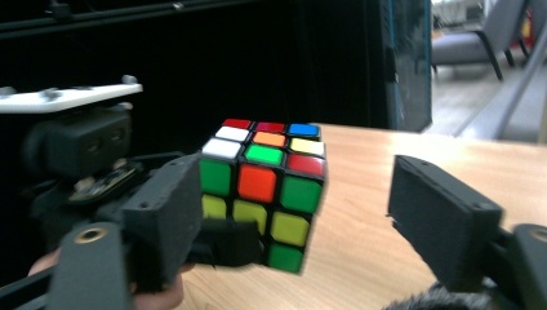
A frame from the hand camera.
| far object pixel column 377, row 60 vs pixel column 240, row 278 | Pixel column 377, row 60. |
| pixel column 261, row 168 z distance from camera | 13.2cm. |
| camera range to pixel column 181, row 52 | 108.4cm. |
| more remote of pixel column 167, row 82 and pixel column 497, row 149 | Pixel column 167, row 82. |
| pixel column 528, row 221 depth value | 29.3cm. |
